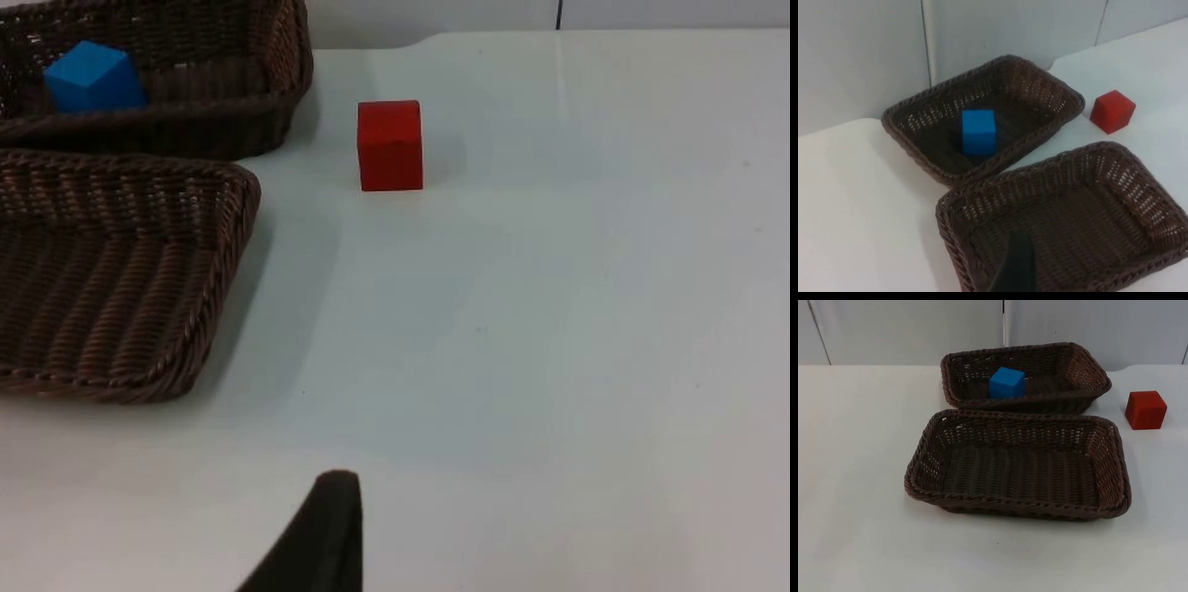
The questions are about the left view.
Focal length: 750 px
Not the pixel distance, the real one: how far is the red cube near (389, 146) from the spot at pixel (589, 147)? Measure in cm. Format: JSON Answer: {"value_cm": 17.2}
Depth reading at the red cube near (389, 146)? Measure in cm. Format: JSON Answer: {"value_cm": 55.7}
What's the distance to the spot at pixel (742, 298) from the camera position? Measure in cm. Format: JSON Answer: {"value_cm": 50.3}
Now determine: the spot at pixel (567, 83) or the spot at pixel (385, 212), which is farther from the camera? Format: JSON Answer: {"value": "spot at pixel (567, 83)"}
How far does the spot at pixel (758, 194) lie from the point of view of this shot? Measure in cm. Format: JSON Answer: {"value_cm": 56.7}
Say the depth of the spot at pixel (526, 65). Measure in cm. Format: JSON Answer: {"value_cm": 69.1}
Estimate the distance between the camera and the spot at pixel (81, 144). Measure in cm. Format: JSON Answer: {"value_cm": 56.9}
